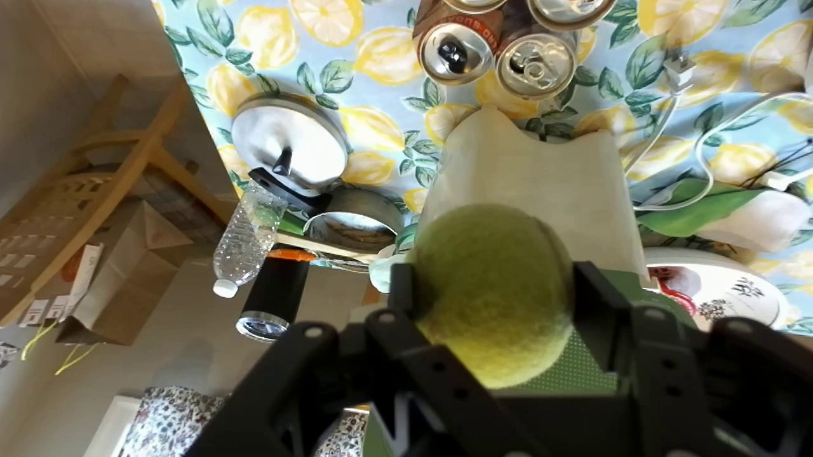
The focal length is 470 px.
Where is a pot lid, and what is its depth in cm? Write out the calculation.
Pixel: (289, 140)
Edges: (236, 116), (343, 168)
Size in pixels = sqrt((343 - 236)**2 + (168 - 116)**2) = 119 px
True size ~ 15.3 cm
Distance = focal length * true size / size in pixels = 470 * 15.3 / 119 = 60.4 cm
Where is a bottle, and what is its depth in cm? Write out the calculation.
Pixel: (246, 242)
Edges: (224, 232), (267, 252)
Size in pixels = sqrt((267 - 224)**2 + (252 - 232)**2) = 47 px
True size ~ 6.5 cm
Distance = focal length * true size / size in pixels = 470 * 6.5 / 47 = 65.0 cm
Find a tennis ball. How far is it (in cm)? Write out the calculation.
Pixel: (490, 258)
Edges: (482, 204), (506, 386)
Size in pixels = sqrt((506 - 482)**2 + (386 - 204)**2) = 184 px
True size ~ 6.0 cm
Distance = focal length * true size / size in pixels = 470 * 6.0 / 184 = 15.3 cm
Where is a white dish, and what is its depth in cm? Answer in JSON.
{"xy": [732, 292], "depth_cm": 70.1}
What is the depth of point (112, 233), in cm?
136.0
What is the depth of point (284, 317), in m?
0.804
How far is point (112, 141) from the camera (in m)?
1.397
